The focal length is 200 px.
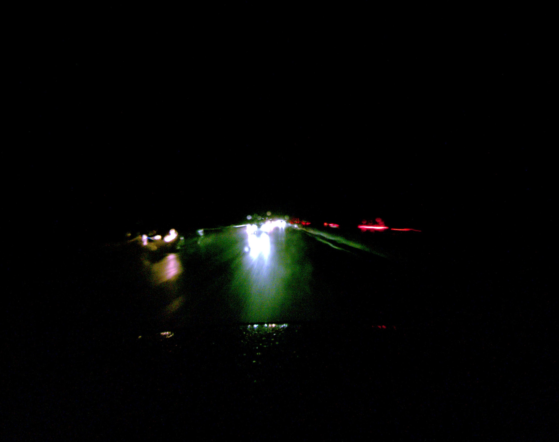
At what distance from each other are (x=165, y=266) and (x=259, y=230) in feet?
68.3

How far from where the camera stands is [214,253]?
11.0 m

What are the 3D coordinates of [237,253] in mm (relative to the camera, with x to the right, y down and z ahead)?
(-2368, 1654, 10916)

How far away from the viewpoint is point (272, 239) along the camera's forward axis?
1853cm

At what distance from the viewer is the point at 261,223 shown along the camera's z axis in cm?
3048

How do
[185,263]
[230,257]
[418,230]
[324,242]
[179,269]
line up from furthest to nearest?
[418,230] → [324,242] → [230,257] → [185,263] → [179,269]

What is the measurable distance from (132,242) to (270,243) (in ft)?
50.3

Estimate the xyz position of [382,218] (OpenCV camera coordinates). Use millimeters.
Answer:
(36633, -1536, 70831)

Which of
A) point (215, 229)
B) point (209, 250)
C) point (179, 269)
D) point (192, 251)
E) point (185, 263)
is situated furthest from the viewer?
point (215, 229)

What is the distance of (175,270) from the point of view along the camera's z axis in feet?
24.1

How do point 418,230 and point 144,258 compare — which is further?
point 418,230

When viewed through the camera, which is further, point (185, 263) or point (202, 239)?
point (202, 239)

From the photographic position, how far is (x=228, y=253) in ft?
35.8

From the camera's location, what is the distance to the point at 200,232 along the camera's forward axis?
15.6 metres

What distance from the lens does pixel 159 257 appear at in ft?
33.8

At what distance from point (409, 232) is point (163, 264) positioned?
1974cm

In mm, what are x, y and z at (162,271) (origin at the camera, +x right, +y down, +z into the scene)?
(-4349, 1769, 7219)

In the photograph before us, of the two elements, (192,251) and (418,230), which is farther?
(418,230)

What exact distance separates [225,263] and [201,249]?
17.6 ft

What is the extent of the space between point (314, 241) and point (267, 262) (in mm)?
8058

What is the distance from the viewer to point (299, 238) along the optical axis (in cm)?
1838

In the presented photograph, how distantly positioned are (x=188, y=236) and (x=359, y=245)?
11072 millimetres

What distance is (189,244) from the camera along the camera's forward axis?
13910mm
